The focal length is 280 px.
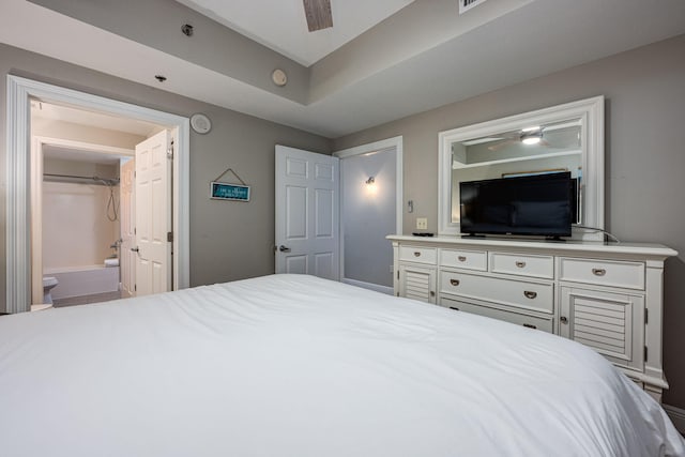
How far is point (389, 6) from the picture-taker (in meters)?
1.99

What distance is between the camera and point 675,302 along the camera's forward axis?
5.57 ft

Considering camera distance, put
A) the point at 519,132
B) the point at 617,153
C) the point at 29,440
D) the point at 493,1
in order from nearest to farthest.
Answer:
the point at 29,440 → the point at 493,1 → the point at 617,153 → the point at 519,132

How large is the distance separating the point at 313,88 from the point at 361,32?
68cm

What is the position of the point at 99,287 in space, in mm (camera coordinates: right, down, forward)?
(-4130, 998, 4719)

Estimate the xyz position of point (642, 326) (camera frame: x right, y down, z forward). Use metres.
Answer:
(1.60, 0.53, 1.49)

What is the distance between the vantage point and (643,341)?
149 cm

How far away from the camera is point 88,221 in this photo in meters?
5.35

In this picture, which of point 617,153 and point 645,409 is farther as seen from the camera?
point 617,153

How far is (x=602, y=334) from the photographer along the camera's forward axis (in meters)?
1.60

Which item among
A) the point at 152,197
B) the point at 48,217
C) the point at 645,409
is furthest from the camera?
the point at 48,217

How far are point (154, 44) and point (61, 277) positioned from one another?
4574 millimetres

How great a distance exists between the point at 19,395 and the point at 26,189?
1.94m

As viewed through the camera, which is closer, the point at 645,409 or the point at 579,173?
the point at 645,409

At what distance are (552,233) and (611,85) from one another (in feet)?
3.56

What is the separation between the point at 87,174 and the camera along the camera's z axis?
16.7 feet

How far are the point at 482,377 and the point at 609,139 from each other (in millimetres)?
2149

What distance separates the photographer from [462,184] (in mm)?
2518

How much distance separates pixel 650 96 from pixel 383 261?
3365 mm

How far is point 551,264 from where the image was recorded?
1.76m

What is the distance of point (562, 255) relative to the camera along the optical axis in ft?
5.66

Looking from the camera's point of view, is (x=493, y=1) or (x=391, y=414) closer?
(x=391, y=414)

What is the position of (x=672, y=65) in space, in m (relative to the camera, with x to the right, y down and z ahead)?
(2.05, -1.01, 1.73)
